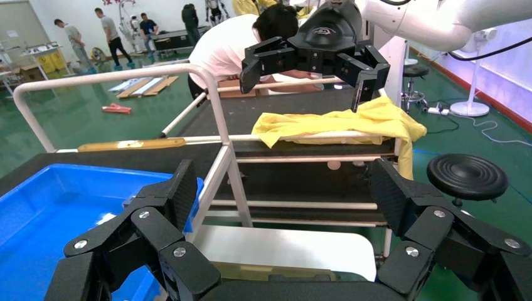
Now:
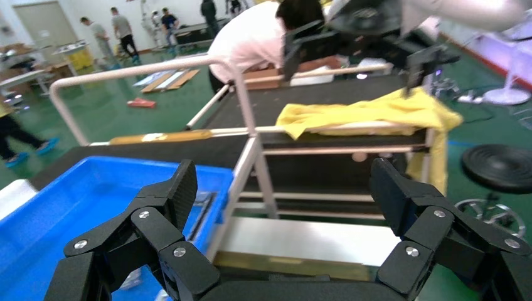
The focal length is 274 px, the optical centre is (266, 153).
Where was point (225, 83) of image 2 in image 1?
[203, 91]
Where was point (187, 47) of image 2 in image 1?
[166, 53]
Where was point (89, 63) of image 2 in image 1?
[61, 66]
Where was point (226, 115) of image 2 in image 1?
[202, 122]
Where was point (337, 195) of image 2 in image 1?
[311, 202]
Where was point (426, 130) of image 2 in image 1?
[395, 139]
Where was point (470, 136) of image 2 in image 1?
[438, 145]
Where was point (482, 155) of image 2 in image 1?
[446, 163]
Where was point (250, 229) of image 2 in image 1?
[222, 238]
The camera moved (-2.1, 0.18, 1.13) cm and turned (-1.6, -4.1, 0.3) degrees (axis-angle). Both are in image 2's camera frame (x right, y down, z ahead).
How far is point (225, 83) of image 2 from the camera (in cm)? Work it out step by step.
Same point in image 1: (203, 91)
Lens distortion: small
Without the rotation = (203, 91) rotated by (1.6, 4.1, -0.3) degrees = (223, 84)
Disparity in x = 223 - 225 = -2 px, too small to triangulate
Estimated depth ≈ 181.0 cm
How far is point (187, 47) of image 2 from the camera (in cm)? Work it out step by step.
Same point in image 1: (166, 53)
Lens distortion: small
Without the rotation = (166, 53) rotated by (1.6, 4.1, -0.3) degrees = (186, 47)
Disparity in x = 186 - 187 = -1 px, too small to triangulate
Estimated depth ≈ 532.9 cm
